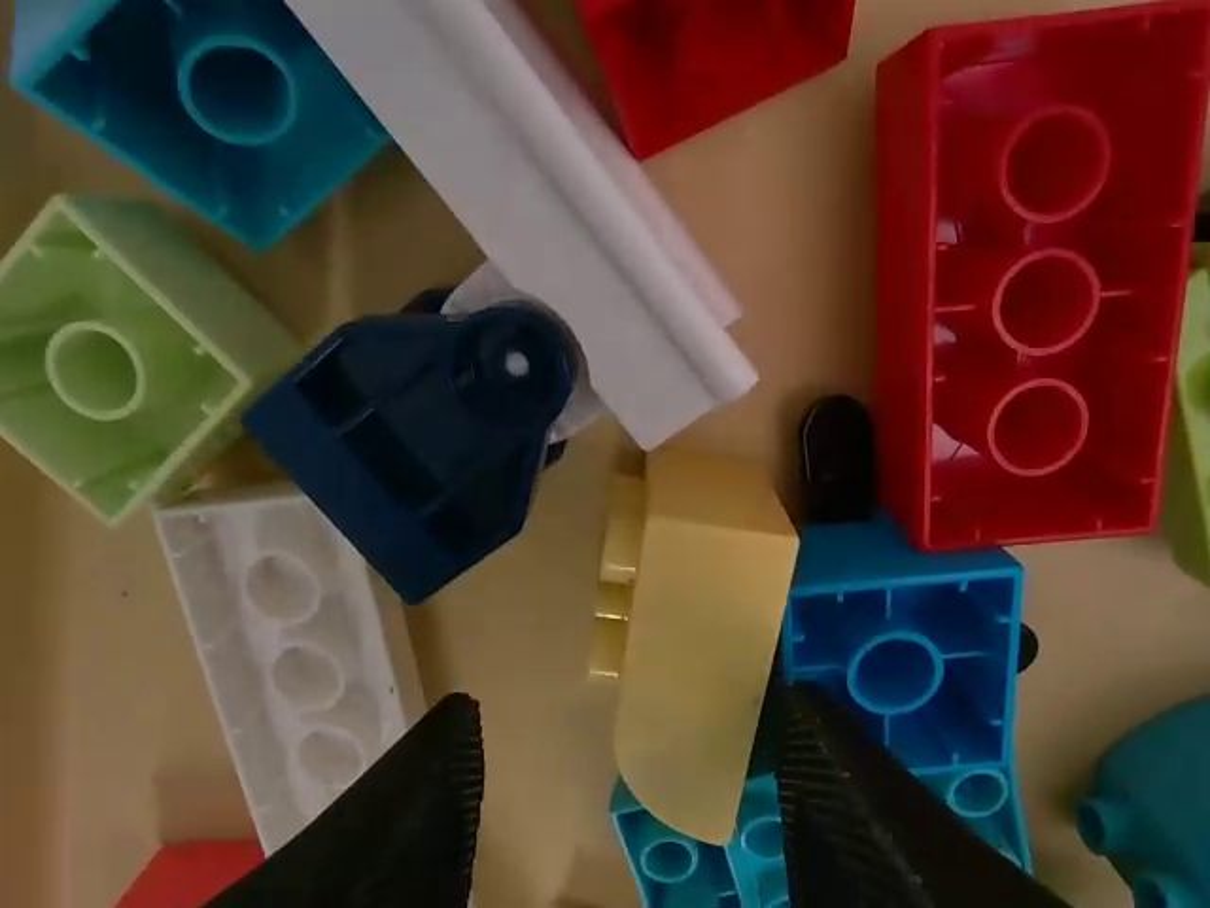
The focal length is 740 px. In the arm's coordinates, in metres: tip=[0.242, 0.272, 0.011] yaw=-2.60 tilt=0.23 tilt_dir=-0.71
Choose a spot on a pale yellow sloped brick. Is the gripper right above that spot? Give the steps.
Pale yellow sloped brick: at (711, 613)
Where the gripper would land: (630, 686)
Gap right in the image ≈ 0.011 m
Gap up in the image ≈ 0.012 m
Image right, in the arm's axes = (cos(yaw), sin(yaw)) = (cos(-2.60), sin(-2.60)) = (-0.857, -0.516)
Image up, in the arm's axes = (-sin(yaw), cos(yaw)) = (0.516, -0.857)
Move = gap right × image right + gap up × image up = 0.011 × (-0.857, -0.516) + 0.012 × (0.516, -0.857) = (-0.003, -0.016) m
Goal = tip + move = (0.242, 0.272) + (-0.003, -0.016) = (0.239, 0.256) m
Distance to move = √((-0.003)² + (-0.016)²) = 0.016 m
Lined up (within 0.02 m)? 0.016 < 0.02, so yes
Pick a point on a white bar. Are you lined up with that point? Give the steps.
White bar: at (549, 210)
Where the gripper would land: (630, 686)
Gap right in the image ≈ -0.007 m
Gap up in the image ≈ 0.064 m
Image right, in the arm's axes = (cos(yaw), sin(yaw)) = (cos(-2.60), sin(-2.60)) = (-0.857, -0.516)
Image up, in the arm's axes = (-sin(yaw), cos(yaw)) = (0.516, -0.857)
Move = gap right × image right + gap up × image up = -0.007 × (-0.857, -0.516) + 0.064 × (0.516, -0.857) = (0.039, -0.051) m
Goal = tip + move = (0.242, 0.272) + (0.039, -0.051) = (0.281, 0.221) m
Distance to move = √(0.039² + (-0.051)²) = 0.064 m
Lined up (within 0.02 m)? 0.064 ≥ 0.02, so no
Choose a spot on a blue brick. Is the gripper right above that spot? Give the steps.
Blue brick: at (898, 664)
Where the gripper would land: (630, 686)
Gap right in the image ≈ 0.040 m
Gap up in the image ≈ -0.001 m
Image right, in the arm's axes = (cos(yaw), sin(yaw)) = (cos(-2.60), sin(-2.60)) = (-0.857, -0.516)
Image up, in the arm's axes = (-sin(yaw), cos(yaw)) = (0.516, -0.857)
Move = gap right × image right + gap up × image up = 0.040 × (-0.857, -0.516) + (-0.001) × (0.516, -0.857) = (-0.035, -0.020) m
Goal = tip + move = (0.242, 0.272) + (-0.035, -0.020) = (0.207, 0.252) m
Distance to move = √((-0.035)² + (-0.020)²) = 0.040 m
Lined up (within 0.02 m)? 0.040 ≥ 0.02, so no
